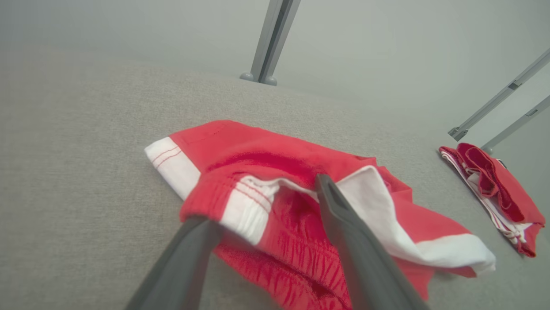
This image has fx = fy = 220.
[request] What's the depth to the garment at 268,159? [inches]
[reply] 4.0
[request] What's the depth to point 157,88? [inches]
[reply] 10.0
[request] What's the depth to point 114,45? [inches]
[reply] 19.5
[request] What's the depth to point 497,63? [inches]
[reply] 29.8
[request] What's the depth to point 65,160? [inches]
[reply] 6.3
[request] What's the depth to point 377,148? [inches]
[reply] 12.7
